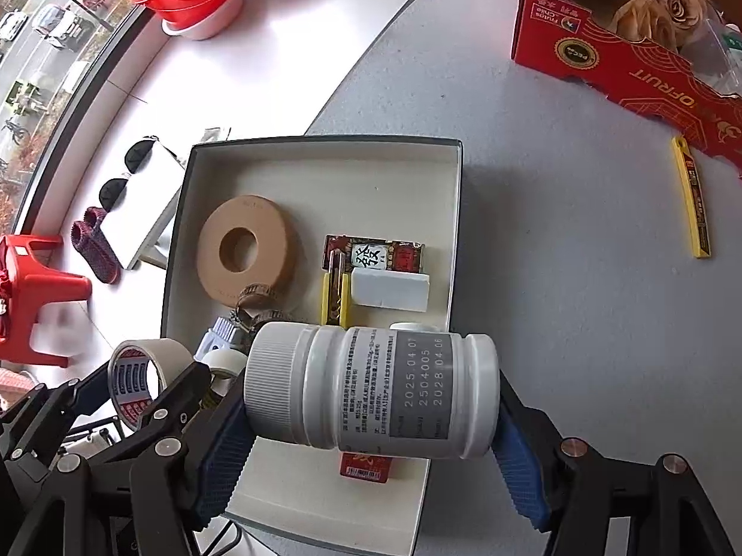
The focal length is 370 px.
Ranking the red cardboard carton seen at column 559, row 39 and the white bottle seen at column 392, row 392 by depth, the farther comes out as the red cardboard carton.
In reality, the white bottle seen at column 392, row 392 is 3.7 centimetres wide.
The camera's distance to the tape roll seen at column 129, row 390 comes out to 17.4 centimetres.
